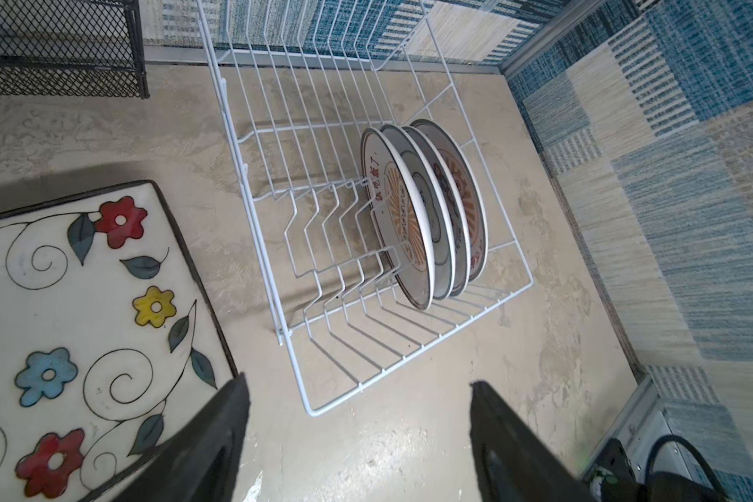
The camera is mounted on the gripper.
Aligning the TCP with the flowered plate at (75, 350) requires a shift to the left.
In the pointing direction, the distance still to close between the jaws and the flowered plate at (75, 350) is thirteen centimetres.
